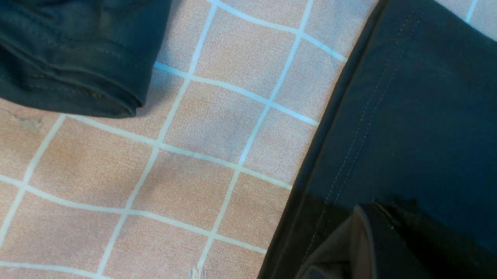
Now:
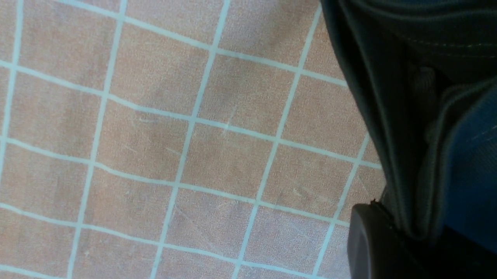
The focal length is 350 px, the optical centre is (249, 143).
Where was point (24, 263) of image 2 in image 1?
out of view
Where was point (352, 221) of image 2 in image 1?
on the gripper
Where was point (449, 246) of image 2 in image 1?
on the gripper
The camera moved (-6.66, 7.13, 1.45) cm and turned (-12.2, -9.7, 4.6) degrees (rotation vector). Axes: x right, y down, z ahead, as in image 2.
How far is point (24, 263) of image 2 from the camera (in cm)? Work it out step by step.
Same point in image 1: out of view, so can't triangulate
Depth by eye ≈ 20.7 cm
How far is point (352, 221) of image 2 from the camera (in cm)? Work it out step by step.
Same point in image 1: it moves with the camera, so can't triangulate
Depth by eye ≈ 11.6 cm
